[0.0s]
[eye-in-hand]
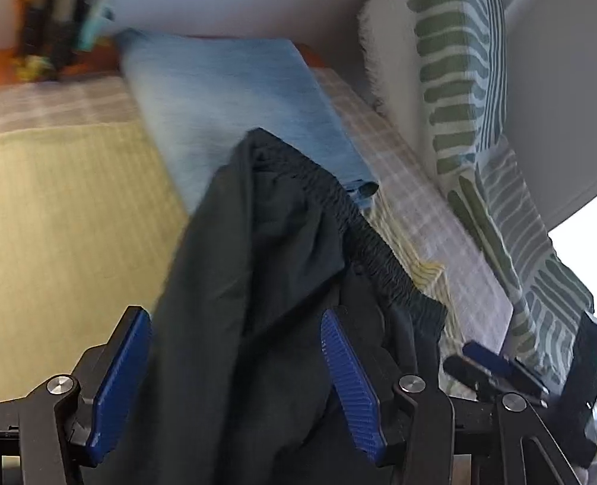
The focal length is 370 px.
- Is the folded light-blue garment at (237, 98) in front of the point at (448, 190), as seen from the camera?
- Yes
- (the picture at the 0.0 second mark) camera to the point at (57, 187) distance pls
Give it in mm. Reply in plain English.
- Around 237 millimetres.
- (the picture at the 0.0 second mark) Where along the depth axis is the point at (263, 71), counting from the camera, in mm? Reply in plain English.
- Around 401 millimetres.
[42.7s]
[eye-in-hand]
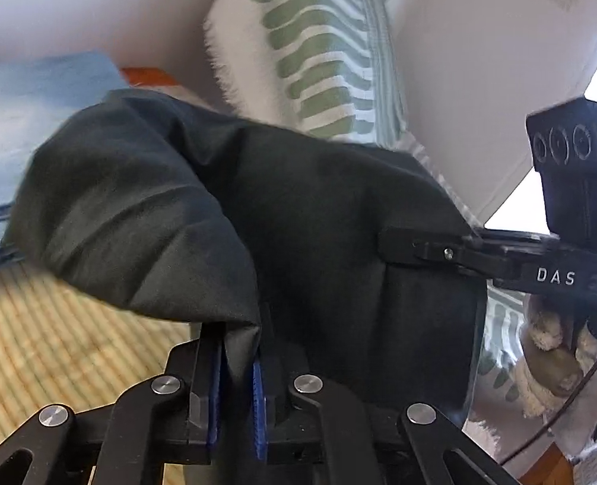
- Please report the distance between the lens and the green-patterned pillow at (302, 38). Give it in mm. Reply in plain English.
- Estimated at 526 millimetres.
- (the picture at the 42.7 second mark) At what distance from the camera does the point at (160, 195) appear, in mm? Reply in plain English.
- Looks like 114 millimetres.
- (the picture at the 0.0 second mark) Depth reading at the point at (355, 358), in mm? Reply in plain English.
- 90 millimetres from the camera.
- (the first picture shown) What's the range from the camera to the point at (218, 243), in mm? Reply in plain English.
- 240 millimetres.
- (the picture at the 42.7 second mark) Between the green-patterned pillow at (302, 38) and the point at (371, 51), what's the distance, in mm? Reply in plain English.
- That's roughly 300 millimetres.
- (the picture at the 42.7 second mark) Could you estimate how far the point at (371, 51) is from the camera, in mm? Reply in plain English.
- Estimated at 752 millimetres.
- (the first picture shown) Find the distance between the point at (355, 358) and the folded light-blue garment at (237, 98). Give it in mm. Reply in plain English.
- That's roughly 333 millimetres.
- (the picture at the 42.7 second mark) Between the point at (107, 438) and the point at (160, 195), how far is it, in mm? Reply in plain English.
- Around 79 millimetres.
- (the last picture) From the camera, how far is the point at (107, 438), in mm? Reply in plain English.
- Approximately 59 millimetres.
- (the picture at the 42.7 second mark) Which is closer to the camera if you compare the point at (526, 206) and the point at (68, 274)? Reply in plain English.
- The point at (68, 274) is the nearer one.
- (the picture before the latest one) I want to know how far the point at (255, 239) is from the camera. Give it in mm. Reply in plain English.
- 264 millimetres, roughly.
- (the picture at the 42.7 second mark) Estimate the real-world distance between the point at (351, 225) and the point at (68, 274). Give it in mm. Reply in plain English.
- Estimated: 124 millimetres.
